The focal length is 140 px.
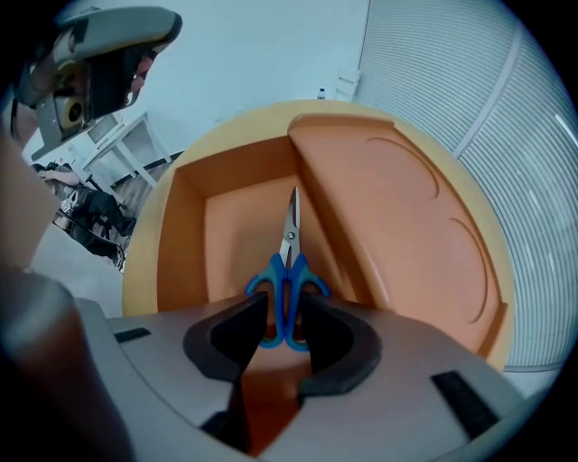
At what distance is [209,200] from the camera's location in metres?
0.173

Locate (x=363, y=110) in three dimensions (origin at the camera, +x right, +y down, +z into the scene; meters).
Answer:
(0.268, -0.421, 0.364)

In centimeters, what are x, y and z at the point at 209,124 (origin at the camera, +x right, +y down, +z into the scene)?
(-95.2, -122.1, 126.2)

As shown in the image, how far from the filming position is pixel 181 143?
1345 millimetres

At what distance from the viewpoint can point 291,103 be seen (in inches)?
13.65

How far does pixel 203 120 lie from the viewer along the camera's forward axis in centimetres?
119.3

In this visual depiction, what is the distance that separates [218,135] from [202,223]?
0.730 ft

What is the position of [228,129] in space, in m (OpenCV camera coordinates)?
(-0.138, -0.226, 0.260)

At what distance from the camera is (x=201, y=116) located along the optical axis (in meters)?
1.148

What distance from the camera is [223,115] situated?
121.0 cm

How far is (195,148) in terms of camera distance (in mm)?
230

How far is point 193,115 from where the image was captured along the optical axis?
3.624 feet

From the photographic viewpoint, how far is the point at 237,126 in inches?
10.44
